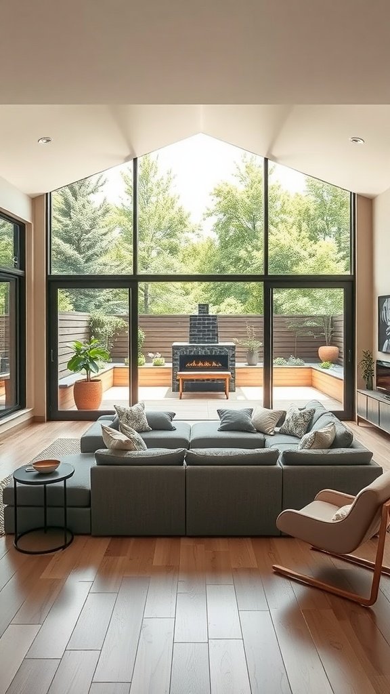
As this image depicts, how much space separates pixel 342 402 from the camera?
8844 millimetres

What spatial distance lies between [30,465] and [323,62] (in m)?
3.64

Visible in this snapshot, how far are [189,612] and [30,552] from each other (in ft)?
4.50

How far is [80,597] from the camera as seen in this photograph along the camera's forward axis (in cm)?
320

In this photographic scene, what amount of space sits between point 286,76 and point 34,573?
3.87 m

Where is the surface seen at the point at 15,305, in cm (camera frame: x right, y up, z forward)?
(-269, 62, 820)

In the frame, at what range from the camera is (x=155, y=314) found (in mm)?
9133

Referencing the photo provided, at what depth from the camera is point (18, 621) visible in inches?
115

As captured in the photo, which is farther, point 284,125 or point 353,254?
point 353,254

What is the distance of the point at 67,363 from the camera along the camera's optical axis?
28.6 ft

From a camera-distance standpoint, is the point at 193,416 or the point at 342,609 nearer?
the point at 342,609

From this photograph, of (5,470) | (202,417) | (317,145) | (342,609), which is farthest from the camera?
(202,417)

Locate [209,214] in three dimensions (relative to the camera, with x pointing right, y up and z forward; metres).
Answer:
(0.24, 2.15, 8.88)

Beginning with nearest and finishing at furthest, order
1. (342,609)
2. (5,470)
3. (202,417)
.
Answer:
(342,609), (5,470), (202,417)

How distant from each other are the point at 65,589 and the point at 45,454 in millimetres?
3195

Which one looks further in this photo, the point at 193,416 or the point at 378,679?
the point at 193,416

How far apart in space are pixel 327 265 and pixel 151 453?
18.3ft

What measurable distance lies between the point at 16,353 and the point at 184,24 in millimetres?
5982

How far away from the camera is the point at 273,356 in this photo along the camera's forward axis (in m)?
8.84

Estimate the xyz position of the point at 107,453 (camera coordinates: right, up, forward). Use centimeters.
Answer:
(-66, -81, 416)

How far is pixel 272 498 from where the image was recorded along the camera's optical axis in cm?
412

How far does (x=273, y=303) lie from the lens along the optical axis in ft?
29.0

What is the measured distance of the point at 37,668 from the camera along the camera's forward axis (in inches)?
99.4
